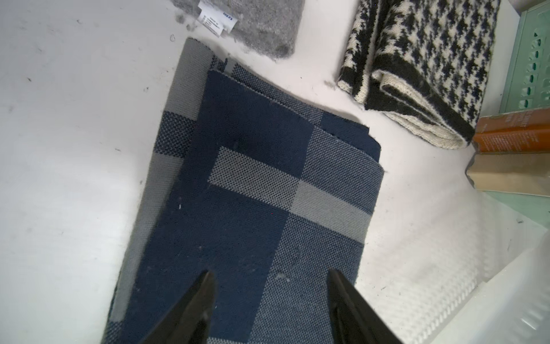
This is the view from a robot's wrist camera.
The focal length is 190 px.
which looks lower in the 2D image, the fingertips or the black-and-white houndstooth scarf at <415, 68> the fingertips
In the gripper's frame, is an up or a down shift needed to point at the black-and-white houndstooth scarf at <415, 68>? up
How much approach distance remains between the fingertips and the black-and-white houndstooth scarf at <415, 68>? 6.0 in
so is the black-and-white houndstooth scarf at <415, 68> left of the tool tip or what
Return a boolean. false
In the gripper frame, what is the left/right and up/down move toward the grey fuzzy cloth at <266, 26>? 0.2 in to the left, then 4.4 in up
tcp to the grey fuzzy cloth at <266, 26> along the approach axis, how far 4.8 in
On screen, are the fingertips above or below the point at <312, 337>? above
